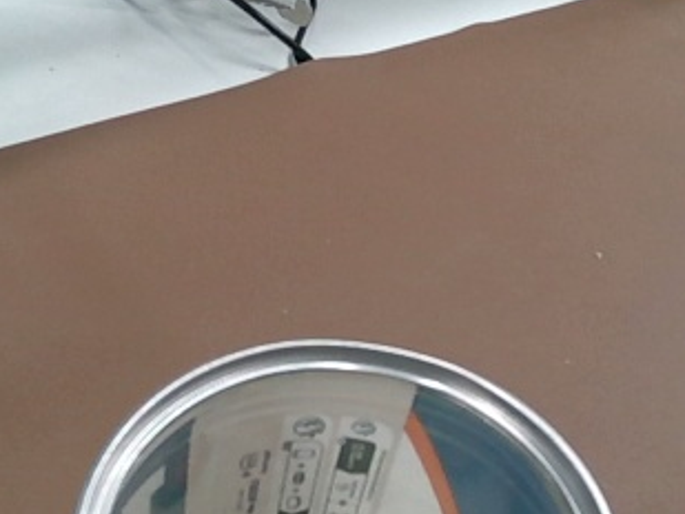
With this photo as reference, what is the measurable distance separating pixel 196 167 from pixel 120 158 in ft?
0.145

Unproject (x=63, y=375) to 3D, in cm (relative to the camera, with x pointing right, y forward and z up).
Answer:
(-12.5, 38.8, -5.3)

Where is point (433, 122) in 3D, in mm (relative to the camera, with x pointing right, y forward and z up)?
(65, 615, 95)

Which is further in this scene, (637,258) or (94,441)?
(637,258)

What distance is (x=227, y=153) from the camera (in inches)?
21.37

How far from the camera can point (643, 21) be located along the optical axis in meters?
0.837

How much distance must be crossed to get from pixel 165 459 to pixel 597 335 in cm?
36.3

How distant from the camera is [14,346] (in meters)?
0.396

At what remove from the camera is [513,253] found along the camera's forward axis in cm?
51.2

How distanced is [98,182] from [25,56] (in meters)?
0.164

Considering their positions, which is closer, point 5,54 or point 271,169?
point 271,169

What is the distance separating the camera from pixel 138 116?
0.559m

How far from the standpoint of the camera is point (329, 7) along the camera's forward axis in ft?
2.455

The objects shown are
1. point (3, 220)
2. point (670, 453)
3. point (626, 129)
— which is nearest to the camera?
point (670, 453)

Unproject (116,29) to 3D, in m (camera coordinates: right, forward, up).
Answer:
(-0.169, 0.659, 0.170)

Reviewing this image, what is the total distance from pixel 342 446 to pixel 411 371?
0.066 feet

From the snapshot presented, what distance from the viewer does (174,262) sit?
45.8 cm

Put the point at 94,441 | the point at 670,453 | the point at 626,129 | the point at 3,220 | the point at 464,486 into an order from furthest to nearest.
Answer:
the point at 626,129
the point at 3,220
the point at 670,453
the point at 94,441
the point at 464,486

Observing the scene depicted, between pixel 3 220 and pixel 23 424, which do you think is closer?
pixel 23 424

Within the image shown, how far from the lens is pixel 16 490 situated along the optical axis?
0.339 meters

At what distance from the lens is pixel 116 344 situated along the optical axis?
407 millimetres

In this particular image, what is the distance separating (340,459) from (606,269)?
0.389 metres

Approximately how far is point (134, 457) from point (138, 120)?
44.3 cm
